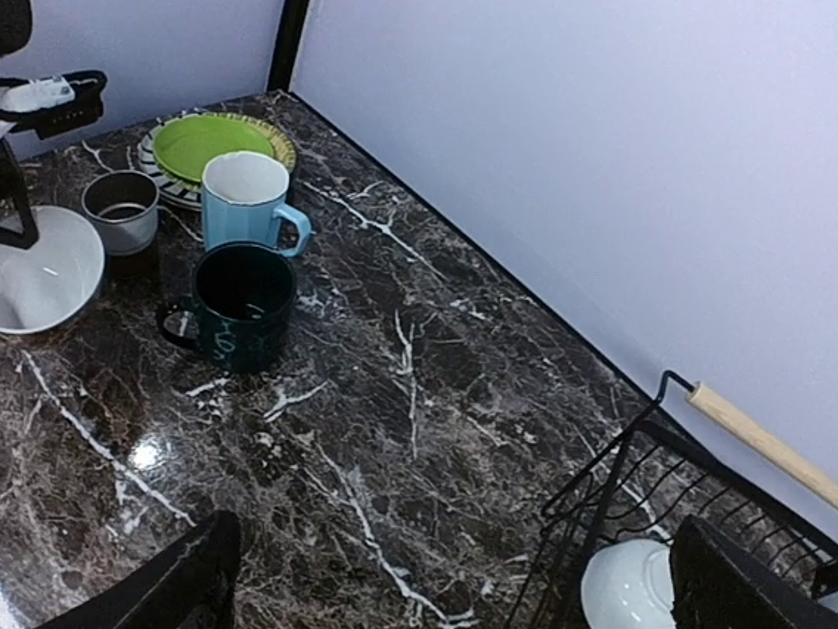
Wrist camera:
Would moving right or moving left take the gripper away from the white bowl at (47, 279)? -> Right.
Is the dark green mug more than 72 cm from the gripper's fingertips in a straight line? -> No.
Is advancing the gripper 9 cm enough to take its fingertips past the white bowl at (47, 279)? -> No.
